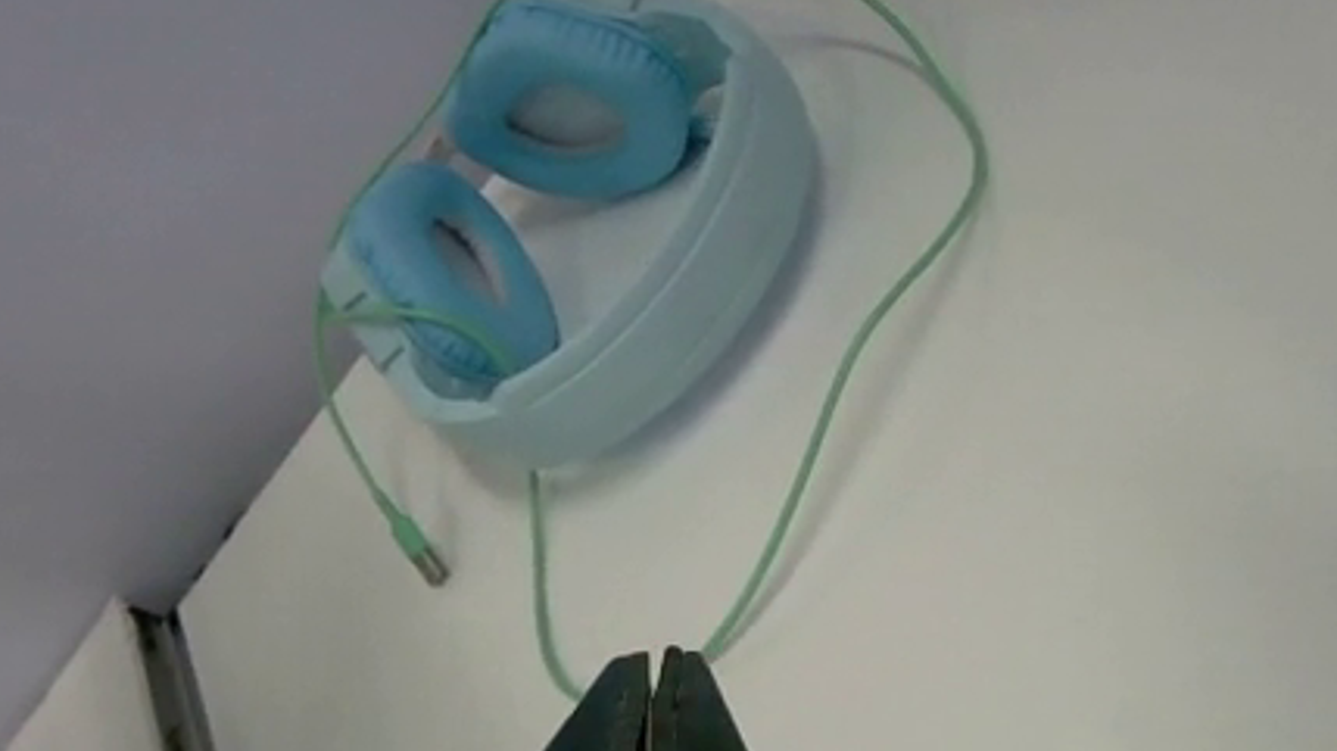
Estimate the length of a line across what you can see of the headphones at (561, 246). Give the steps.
Real size: about 17.4 cm
Edge pixels: (434, 423), (730, 15)
Size in pixels = sqrt((730 - 434)^2 + (423 - 15)^2) = 504 px
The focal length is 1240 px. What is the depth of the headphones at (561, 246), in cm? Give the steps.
Depth = focal length * real size / size in pixels = 1240 * 17.4 / 504 = 42.8 cm
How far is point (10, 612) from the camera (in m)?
0.683
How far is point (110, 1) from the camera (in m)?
0.572
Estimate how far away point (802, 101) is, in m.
0.467
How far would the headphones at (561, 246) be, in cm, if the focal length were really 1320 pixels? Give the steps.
Depth = focal length * real size / size in pixels = 1320 * 17.4 / 504 = 45.6 cm
